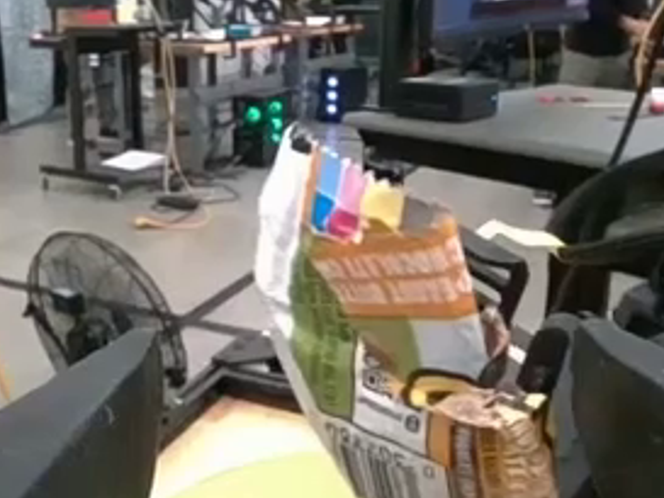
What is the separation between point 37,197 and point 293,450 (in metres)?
3.938

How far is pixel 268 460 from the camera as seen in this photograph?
550 mm

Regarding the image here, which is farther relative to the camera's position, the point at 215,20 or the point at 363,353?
the point at 215,20

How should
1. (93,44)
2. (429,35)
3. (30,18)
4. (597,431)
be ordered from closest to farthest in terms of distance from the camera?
(597,431) < (429,35) < (93,44) < (30,18)

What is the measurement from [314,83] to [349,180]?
5565mm

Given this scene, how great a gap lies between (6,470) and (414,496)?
0.062 m

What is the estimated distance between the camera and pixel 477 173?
1.019 m

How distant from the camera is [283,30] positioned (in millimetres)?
4994

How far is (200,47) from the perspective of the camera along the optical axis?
4324 millimetres

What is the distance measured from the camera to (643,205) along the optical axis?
0.388 meters

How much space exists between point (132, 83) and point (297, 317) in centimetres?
440.0

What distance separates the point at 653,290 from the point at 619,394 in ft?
0.466

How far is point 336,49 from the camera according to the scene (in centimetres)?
570.5

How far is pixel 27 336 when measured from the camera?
8.705 feet

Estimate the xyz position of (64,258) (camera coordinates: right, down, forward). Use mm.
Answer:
(-653, 23, 1885)

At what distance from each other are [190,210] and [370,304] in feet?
13.083

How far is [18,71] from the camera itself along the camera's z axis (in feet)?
16.953

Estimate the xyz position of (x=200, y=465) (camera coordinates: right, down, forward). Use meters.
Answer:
(-0.091, 0.149, 0.546)

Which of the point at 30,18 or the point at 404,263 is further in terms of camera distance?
the point at 30,18

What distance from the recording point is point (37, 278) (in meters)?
1.941

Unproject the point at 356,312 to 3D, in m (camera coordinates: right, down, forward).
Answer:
(0.003, 0.008, 0.106)

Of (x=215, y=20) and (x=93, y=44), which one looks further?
(x=215, y=20)

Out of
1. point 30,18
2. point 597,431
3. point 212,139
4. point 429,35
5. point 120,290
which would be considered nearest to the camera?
point 597,431
